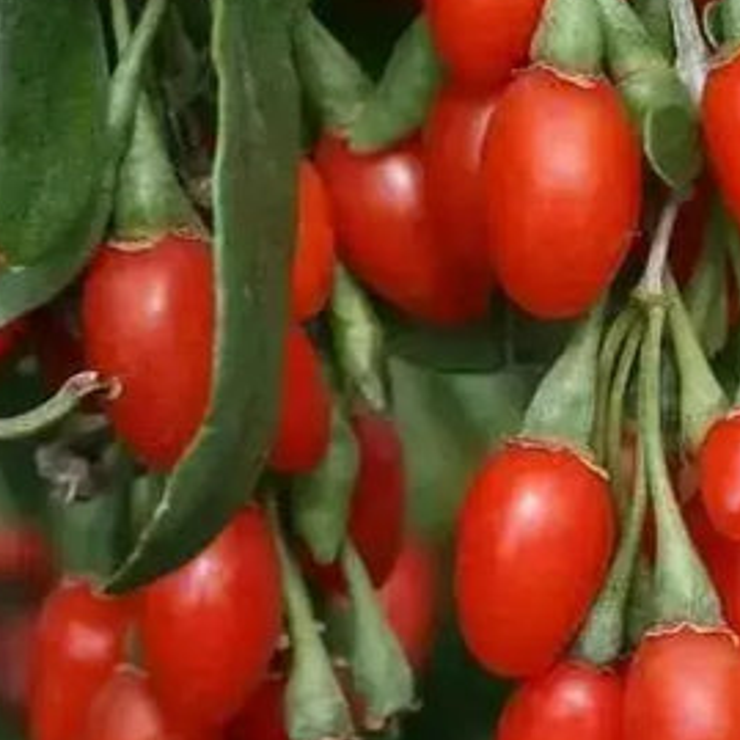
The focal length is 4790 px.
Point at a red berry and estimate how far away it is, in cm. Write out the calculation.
Pixel: (529, 554)
Opposite edges: (504, 675), (551, 444)
Size in the image = √((551 − 504)² + (675 − 444)²) = 236 px
True size ≈ 1.6 cm
Depth = focal length × true size / size in the image = 4790 × 1.6 / 236 = 32.5 cm
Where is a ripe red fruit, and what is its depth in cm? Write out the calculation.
Pixel: (559, 191)
Opposite edges: (557, 317), (562, 75)
Size in the image = √((562 − 557)² + (317 − 75)²) = 242 px
True size ≈ 1.5 cm
Depth = focal length × true size / size in the image = 4790 × 1.5 / 242 = 29.7 cm
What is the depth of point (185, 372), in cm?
31.1
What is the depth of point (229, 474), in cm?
29.9
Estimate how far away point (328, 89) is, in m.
0.33
